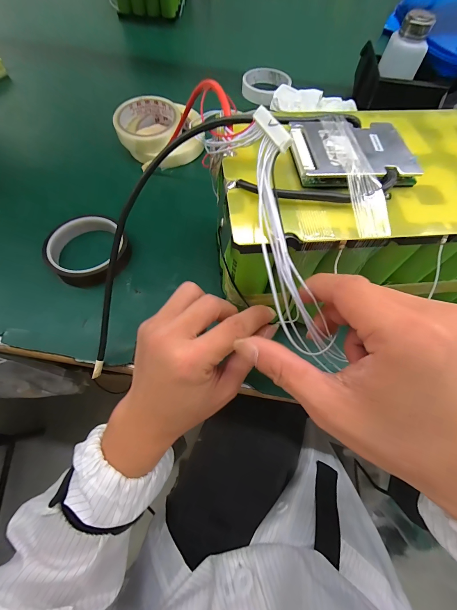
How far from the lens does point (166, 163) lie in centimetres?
40.4

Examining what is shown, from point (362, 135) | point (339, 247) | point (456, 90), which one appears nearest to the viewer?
point (339, 247)

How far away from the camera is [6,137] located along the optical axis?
408 millimetres

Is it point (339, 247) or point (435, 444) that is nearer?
point (435, 444)

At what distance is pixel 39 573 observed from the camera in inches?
7.70

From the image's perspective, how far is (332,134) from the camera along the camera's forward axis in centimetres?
19.0

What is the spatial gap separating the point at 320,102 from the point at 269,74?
13.3 cm

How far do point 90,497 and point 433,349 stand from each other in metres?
0.23

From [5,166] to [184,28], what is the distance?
0.62 m

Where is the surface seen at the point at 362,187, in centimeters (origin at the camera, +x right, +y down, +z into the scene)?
(8.5, -7.5, 16.8)

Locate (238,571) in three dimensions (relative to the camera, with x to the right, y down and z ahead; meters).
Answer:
(0.010, 0.272, 0.270)

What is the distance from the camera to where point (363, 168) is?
0.571 feet

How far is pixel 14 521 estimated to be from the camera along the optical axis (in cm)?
23.2

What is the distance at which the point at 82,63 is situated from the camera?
496 millimetres

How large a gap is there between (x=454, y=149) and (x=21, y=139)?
1.887 ft

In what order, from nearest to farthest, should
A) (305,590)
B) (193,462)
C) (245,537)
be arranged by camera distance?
(305,590) → (245,537) → (193,462)

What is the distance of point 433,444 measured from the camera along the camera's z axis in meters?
0.11

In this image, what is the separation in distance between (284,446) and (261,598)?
0.477ft

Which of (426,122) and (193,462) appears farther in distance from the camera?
(193,462)

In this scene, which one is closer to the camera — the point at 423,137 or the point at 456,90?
the point at 423,137

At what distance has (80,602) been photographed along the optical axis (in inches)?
8.74

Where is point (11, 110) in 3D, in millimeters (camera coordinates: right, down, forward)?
(-351, -315, 428)

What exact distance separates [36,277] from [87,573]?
447mm
